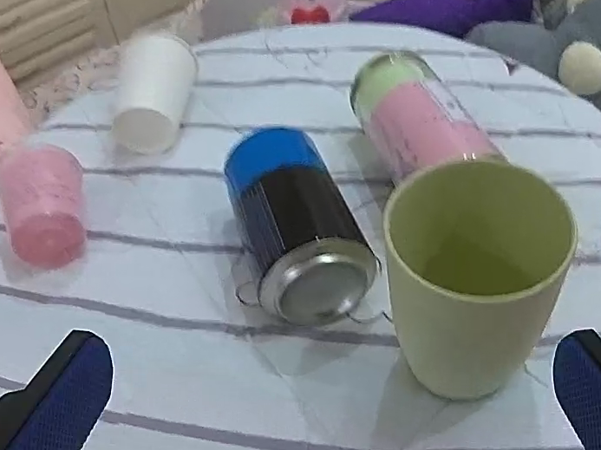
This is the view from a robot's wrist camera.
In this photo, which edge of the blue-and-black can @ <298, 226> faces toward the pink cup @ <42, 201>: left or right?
left
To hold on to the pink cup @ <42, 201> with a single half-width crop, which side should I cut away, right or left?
right
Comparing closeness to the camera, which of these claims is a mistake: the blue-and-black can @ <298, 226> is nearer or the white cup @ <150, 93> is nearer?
the white cup is nearer
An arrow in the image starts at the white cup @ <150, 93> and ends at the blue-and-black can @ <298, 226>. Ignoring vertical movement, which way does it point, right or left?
right
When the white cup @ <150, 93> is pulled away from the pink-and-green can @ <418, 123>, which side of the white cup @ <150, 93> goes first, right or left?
left
